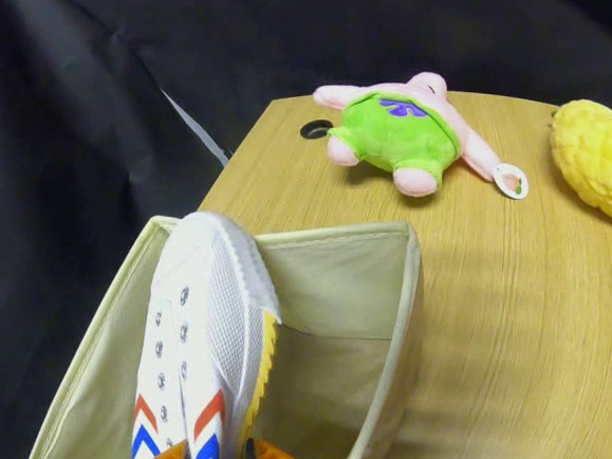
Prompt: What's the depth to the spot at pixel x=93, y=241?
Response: About 703mm.

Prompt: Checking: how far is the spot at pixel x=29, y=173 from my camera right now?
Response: Somewhere near 567mm.

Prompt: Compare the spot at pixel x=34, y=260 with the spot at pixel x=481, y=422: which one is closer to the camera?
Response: The spot at pixel x=481, y=422 sits closer.

